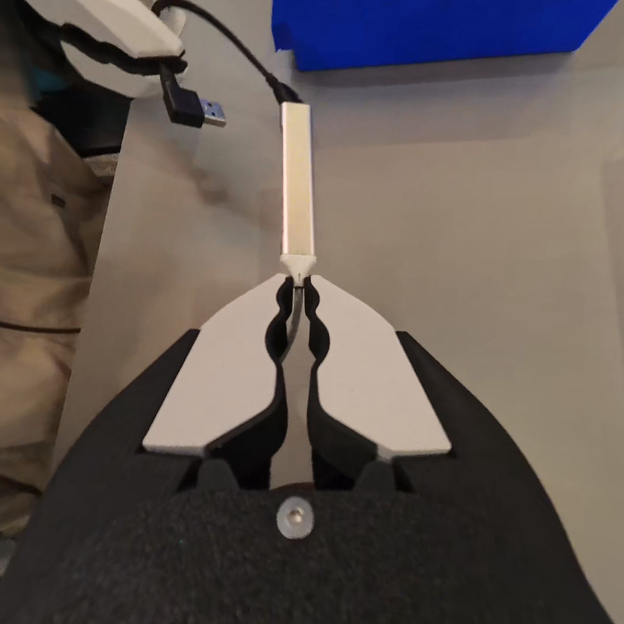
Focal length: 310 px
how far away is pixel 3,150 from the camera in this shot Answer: 27.9 centimeters, roughly.
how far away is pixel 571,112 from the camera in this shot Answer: 28.1 centimeters, roughly.
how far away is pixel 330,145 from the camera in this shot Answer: 29.6 centimeters, roughly.
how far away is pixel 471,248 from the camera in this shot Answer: 26.3 centimeters, roughly.
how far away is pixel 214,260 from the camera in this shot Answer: 28.0 centimeters, roughly.
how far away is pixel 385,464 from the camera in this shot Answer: 6.1 centimeters, roughly.
